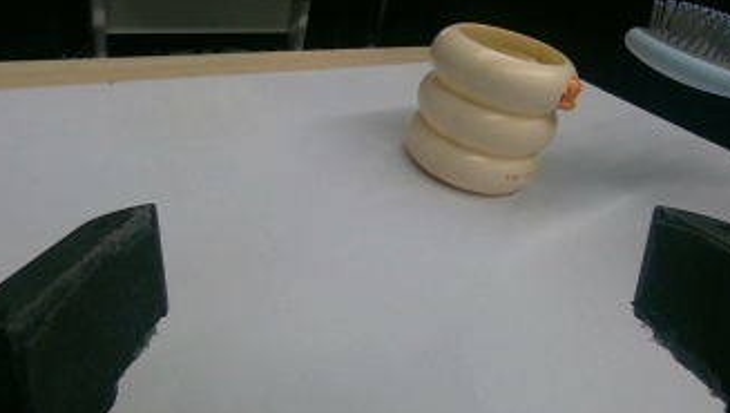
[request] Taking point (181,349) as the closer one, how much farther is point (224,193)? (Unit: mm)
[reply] Roughly 89 mm farther from the camera.
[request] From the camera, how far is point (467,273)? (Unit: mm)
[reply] Point (467,273) sits about 281 mm away.
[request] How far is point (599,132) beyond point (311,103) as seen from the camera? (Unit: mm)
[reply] Point (599,132) sits 104 mm further back.
